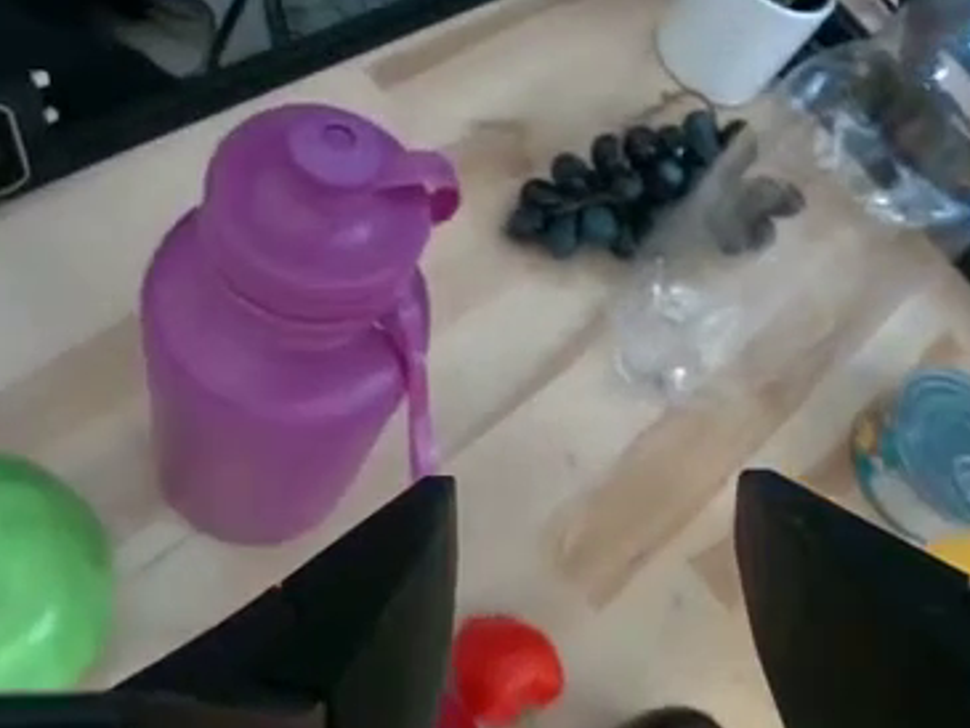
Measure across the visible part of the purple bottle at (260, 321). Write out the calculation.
Actual size ≈ 6.8 cm
Edges: (143, 311), (426, 337)
Size in pixels = √((426 − 143)² + (337 − 311)²) = 284 px
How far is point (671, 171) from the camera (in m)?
0.41
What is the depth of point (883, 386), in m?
0.46
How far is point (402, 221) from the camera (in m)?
0.18
